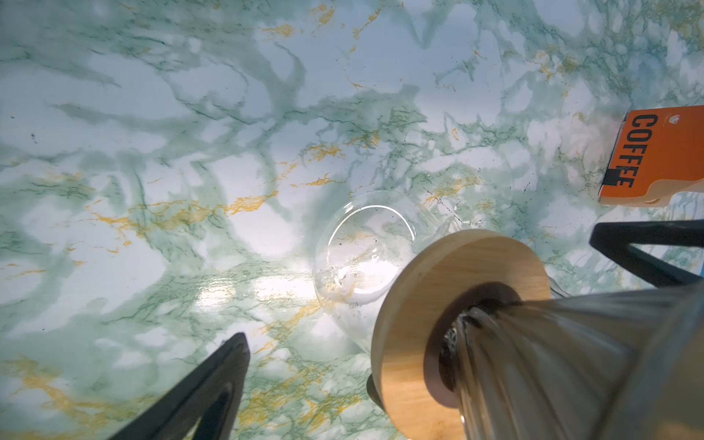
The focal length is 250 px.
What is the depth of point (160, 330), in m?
0.176
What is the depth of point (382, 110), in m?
0.209
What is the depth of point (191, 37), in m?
0.156
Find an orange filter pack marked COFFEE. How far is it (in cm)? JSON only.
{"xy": [656, 165], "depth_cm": 29.2}
